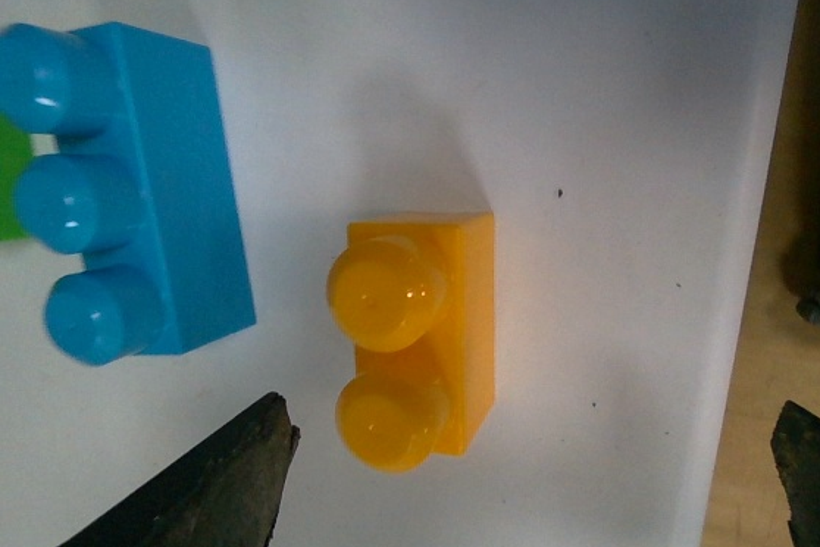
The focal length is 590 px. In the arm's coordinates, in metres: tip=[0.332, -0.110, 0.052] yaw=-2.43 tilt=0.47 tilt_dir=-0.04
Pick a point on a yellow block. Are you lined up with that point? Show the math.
Yellow block: at (419, 334)
Going straight down, the gripper lands at: (592, 321)
Offset right in the picture ≈ -0.032 m
Offset up in the picture ≈ 0.005 m, after correcting for the viewing angle (in raw pixels, the point is below the landing spot)
Picture right, in the arm's axes = (cos(yaw), sin(yaw)) = (cos(-2.43), sin(-2.43)) = (-0.757, -0.653)
Picture up, in the arm's axes = (-sin(yaw), cos(yaw)) = (0.653, -0.757)
Move = offset right · picture right + offset up · picture up = -0.032 · (-0.757, -0.653) + 0.005 · (0.653, -0.757) = (0.027, 0.017) m
New position = tip + move = (0.332, -0.110) + (0.027, 0.017) = (0.359, -0.093) m
Distance to move = √(0.027² + 0.017²) = 0.032 m
Lined up (within 0.02 m)? 0.032 ≥ 0.02, so no
